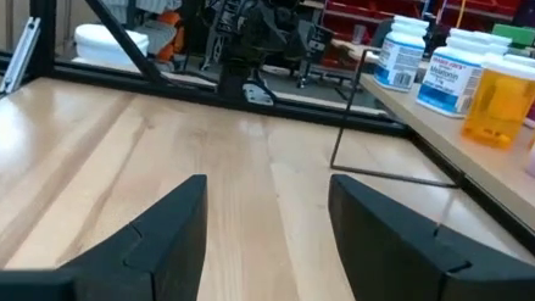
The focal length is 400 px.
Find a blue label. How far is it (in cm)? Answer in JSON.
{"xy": [432, 95], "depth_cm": 40.0}
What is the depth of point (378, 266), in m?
0.077
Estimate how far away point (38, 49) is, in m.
0.707
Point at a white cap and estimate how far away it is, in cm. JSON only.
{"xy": [497, 65], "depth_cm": 31.1}
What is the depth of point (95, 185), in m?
0.427
